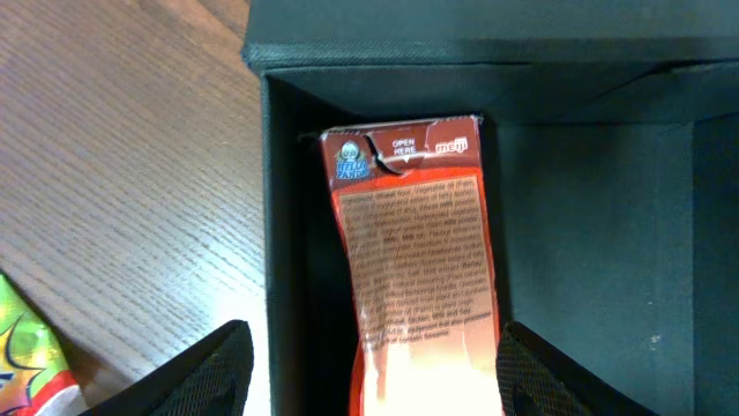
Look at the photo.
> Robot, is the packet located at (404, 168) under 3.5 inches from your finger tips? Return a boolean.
True
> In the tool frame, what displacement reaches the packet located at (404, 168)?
0.5 inches to the right, 1.0 inches up and 2.3 inches forward
